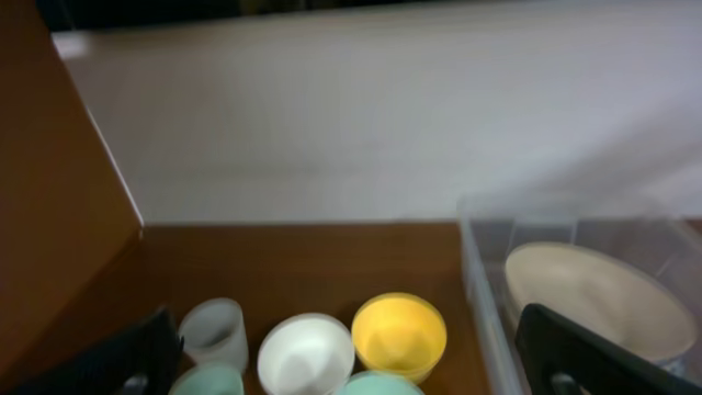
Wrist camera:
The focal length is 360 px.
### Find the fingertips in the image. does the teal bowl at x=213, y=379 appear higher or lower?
lower

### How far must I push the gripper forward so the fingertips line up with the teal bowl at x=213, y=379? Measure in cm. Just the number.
19.5

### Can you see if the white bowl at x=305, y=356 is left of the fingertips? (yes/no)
yes

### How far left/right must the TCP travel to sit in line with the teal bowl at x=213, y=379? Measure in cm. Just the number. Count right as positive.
-15.6

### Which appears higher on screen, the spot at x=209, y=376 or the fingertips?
the fingertips

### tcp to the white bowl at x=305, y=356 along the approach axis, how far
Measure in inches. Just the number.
10.6

